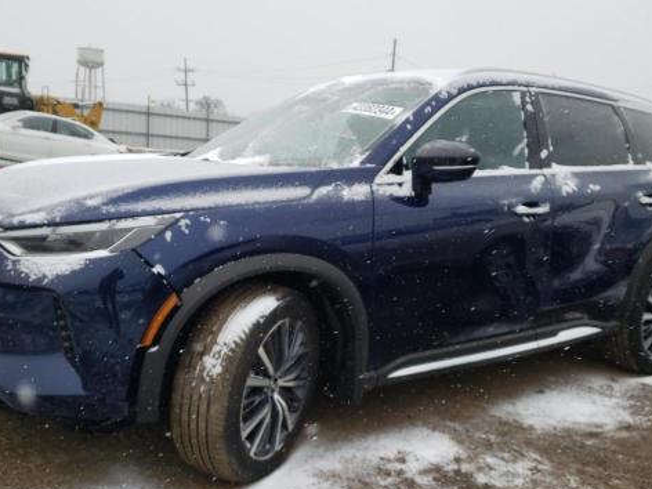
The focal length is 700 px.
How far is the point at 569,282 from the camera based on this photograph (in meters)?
3.60

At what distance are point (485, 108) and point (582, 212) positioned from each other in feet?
2.53

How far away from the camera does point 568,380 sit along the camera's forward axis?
4.20 metres

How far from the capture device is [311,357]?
281cm

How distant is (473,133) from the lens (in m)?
3.31

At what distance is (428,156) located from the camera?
2862 mm

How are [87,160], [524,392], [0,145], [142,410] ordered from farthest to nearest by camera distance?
1. [0,145]
2. [524,392]
3. [87,160]
4. [142,410]

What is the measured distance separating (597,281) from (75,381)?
2.74 m

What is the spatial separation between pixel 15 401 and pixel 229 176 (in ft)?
3.52

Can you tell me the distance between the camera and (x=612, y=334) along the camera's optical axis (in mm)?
4144

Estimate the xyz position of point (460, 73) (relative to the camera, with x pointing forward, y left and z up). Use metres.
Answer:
(3.37, -0.64, 0.81)

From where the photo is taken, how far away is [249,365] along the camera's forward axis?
2492 mm

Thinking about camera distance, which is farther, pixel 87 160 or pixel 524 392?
pixel 524 392

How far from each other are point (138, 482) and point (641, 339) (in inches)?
120

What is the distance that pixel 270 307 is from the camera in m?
2.55

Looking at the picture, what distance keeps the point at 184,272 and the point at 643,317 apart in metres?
2.97

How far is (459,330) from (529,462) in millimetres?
639

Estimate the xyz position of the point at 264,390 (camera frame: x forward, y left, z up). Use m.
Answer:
(2.66, 0.23, -0.56)

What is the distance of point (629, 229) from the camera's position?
3.89 m

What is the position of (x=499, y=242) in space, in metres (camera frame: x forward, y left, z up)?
(3.23, -0.79, 0.01)

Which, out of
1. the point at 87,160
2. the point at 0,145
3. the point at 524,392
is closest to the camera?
the point at 87,160

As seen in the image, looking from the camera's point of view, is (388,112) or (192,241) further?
(388,112)

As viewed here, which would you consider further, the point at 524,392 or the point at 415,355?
the point at 524,392
